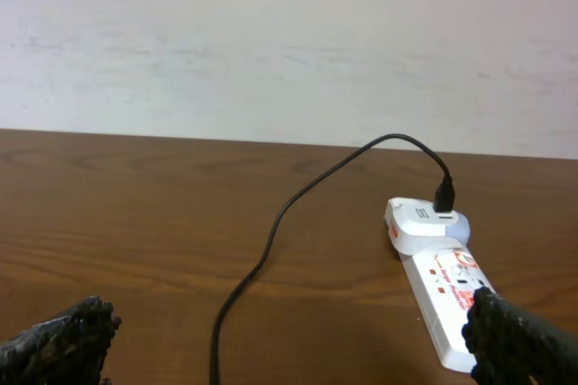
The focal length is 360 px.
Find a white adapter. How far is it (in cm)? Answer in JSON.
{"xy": [430, 233], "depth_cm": 33.2}
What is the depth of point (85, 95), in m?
0.59
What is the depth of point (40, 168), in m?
0.51
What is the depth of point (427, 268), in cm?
32.2
